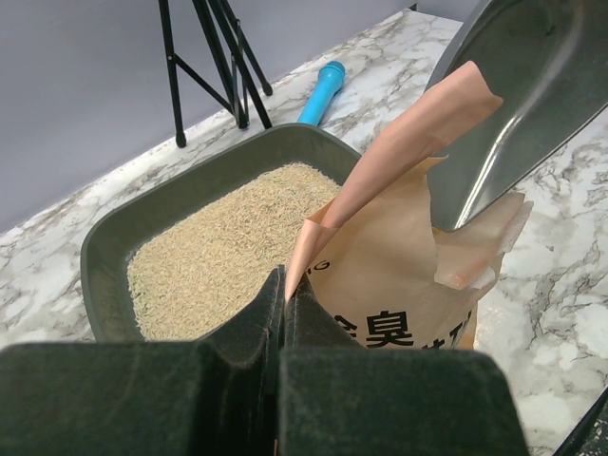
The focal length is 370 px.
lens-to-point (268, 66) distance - 0.746 m
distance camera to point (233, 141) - 0.653 m
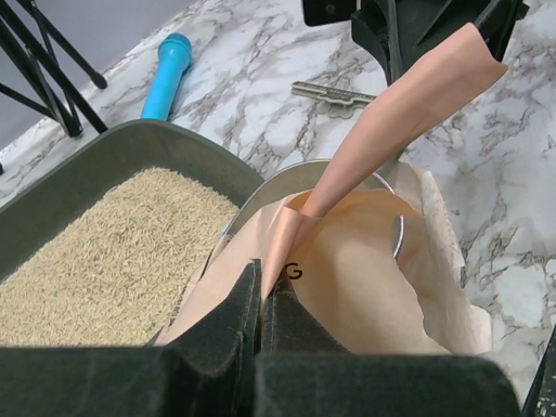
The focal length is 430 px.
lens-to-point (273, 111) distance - 0.551 m
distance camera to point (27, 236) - 0.464 m
